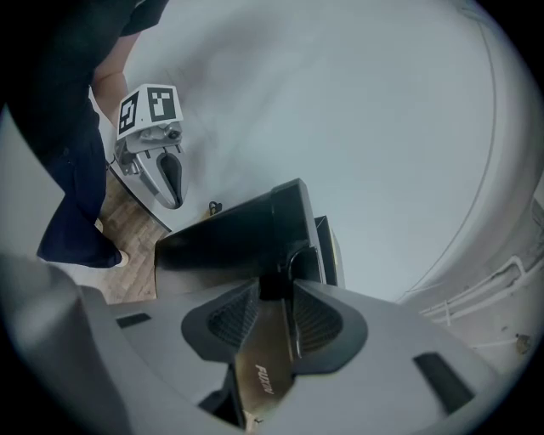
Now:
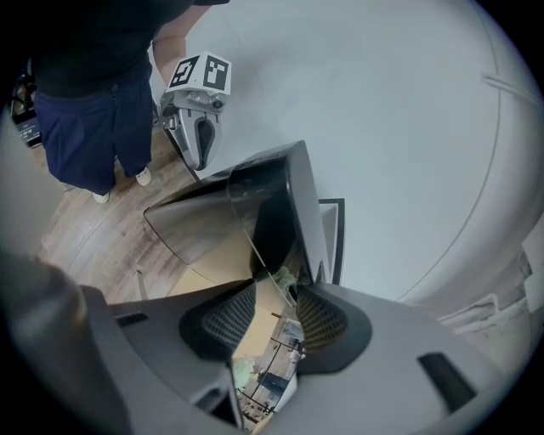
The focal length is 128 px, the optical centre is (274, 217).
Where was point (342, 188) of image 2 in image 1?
[323, 190]
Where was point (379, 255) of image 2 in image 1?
[386, 257]
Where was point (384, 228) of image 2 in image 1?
[389, 228]
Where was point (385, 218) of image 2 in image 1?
[389, 216]
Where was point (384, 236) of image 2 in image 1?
[390, 236]
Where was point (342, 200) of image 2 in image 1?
[325, 222]
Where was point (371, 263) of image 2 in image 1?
[378, 267]
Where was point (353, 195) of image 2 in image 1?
[340, 197]
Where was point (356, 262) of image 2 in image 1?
[361, 270]
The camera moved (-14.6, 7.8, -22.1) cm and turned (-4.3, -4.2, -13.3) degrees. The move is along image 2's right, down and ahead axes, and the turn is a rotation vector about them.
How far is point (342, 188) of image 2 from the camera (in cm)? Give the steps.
Same point in image 1: (323, 190)
Lens distortion: too large to triangulate
Depth by eye ≈ 66.9 cm
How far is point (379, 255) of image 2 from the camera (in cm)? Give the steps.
Same point in image 1: (386, 257)
Lens distortion: too large to triangulate
Depth by eye ≈ 89.6 cm
